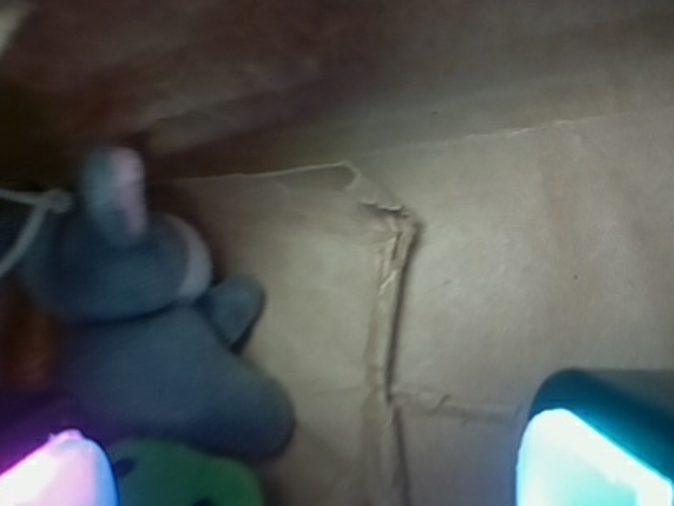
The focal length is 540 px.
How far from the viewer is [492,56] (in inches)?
4.89

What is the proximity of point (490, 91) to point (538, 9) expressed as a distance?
20mm

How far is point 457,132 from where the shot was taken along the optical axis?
0.423 ft

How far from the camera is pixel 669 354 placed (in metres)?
0.12

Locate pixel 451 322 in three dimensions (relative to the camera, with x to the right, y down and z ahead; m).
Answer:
(0.026, 0.016, 0.124)

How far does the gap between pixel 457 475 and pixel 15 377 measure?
112 millimetres

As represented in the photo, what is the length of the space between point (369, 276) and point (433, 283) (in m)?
0.01

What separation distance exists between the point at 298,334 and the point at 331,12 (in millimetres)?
74

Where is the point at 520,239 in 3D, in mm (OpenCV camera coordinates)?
(41, -3, 123)

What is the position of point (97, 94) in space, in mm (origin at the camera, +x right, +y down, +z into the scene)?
(-51, -34, 111)

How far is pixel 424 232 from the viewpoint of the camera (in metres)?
0.13

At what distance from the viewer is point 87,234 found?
9.7 centimetres

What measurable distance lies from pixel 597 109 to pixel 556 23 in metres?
0.02

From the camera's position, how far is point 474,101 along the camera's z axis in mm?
128

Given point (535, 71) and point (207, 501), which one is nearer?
point (207, 501)

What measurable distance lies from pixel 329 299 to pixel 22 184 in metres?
0.07

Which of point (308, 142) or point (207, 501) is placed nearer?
point (207, 501)

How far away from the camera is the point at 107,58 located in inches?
4.04

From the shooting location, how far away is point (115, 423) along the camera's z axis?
10.5 cm

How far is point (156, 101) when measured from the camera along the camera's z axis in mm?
127
